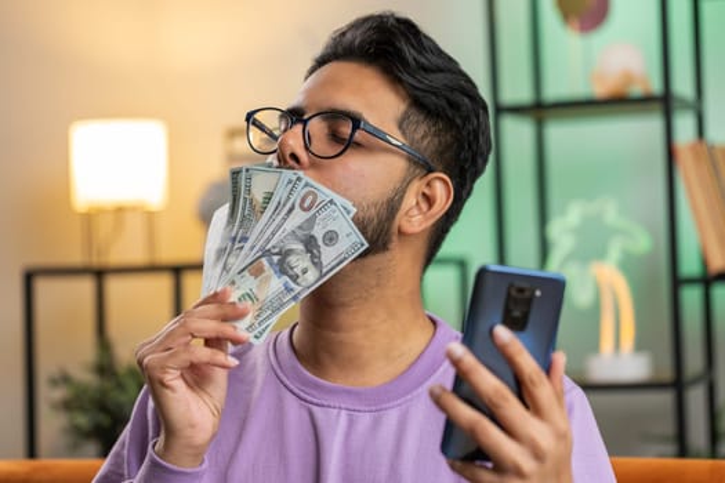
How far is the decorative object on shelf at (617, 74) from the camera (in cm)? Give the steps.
Edge pixels: (590, 81), (650, 81)
Real size ~ 16.0 cm
Size in pixels = 650 - 590 = 60 px
Focal length ~ 1380 px
Distance = focal length * real size / size in pixels = 1380 * 16.0 / 60 = 368.0 cm
